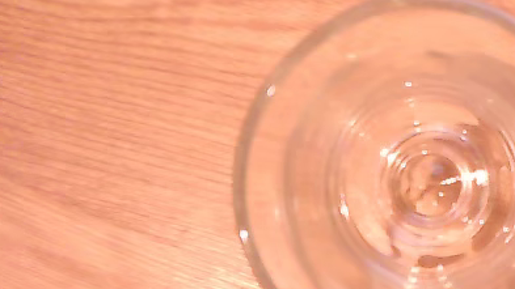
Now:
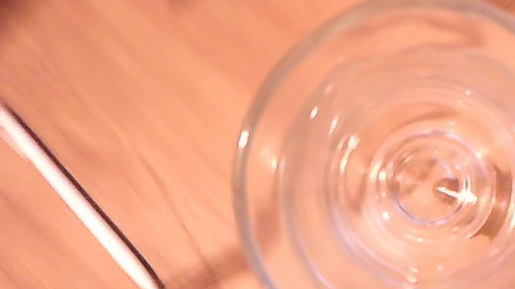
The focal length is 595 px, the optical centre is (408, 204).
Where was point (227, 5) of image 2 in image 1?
out of view
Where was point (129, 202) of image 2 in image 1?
out of view
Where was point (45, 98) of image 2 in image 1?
out of view
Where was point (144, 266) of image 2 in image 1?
out of view
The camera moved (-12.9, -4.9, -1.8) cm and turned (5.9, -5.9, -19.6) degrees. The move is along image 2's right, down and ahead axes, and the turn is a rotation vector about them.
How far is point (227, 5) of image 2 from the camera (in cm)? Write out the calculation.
Match in image 1: out of view, so can't triangulate
Depth ≈ 31.4 cm
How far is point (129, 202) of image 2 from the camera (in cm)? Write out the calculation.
Match in image 1: out of view, so can't triangulate
Depth ≈ 30.6 cm
